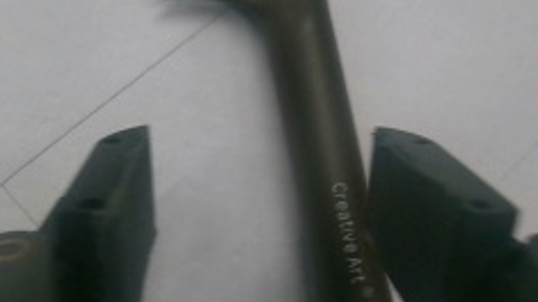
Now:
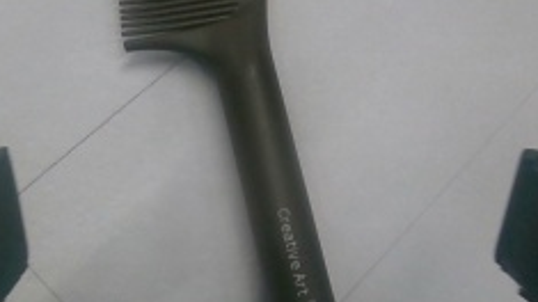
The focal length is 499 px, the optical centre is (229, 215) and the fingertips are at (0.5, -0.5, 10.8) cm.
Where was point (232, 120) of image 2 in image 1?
[282, 80]
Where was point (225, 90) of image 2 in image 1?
[275, 47]
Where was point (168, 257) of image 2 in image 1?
[203, 233]
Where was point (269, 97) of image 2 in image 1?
[325, 56]
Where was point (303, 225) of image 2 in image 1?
[360, 203]
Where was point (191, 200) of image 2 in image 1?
[230, 170]
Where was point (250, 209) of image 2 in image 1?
[300, 182]
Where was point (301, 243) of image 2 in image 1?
[358, 223]
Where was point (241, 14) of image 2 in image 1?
out of view
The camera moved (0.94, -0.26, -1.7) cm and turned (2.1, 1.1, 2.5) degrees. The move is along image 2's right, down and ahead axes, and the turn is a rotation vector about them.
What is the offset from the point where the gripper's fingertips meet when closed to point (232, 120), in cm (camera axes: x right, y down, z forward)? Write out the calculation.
Match in image 1: (282, 80)
Lens distortion: small
Corrected for the turn = (282, 80) rotated by (-2.1, -1.1, -2.5) degrees = (266, 98)
Parallax in x = 266 − 232 = 34 px
Pixels from centre = 266 − 229 = 37 px
Depth = (focal length × move right − pixels from centre × move ahead) / parallax = (499 × 0.94 − 37 × (-1.7)) / 34 = (469.06 − (-62.9)) / 34 = 531.96 / 34 = 15.6 cm
Right of the camera = (x − centre x) × depth / focal length = (232 − 229) × 15.6 / 499 = 0.1 cm
Down from the camera = (y − centre y) × depth / focal length = (120 − 215) × 15.6 / 499 = -3.0 cm
Offset = (right, down, depth) − fingertips = (0.1, -3.0, 15.6) − (0.5, -0.5, 10.8) = (-0.4, -2.5, 4.8) cm
Between the fingers? no
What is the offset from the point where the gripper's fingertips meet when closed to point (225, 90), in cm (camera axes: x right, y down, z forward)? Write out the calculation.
Match in image 1: (275, 47)
Lens distortion: small
Corrected for the turn = (275, 47) rotated by (-2.1, -1.1, -2.5) degrees = (258, 66)
Parallax in x = 258 − 225 = 33 px
Pixels from centre = 258 − 229 = 29 px
Depth = (focal length × move right − pixels from centre × move ahead) / parallax = (499 × 0.94 − 29 × (-1.7)) / 33 = (469.06 − (-49.3)) / 33 = 518.36 / 33 = 15.7 cm
Right of the camera = (x − centre x) × depth / focal length = (225 − 229) × 15.7 / 499 = -0.1 cm
Down from the camera = (y − centre y) × depth / focal length = (90 − 215) × 15.7 / 499 = -3.9 cm
Offset = (right, down, depth) − fingertips = (-0.1, -3.9, 15.7) − (0.5, -0.5, 10.8) = (-0.6, -3.4, 4.9) cm
Between the fingers? no
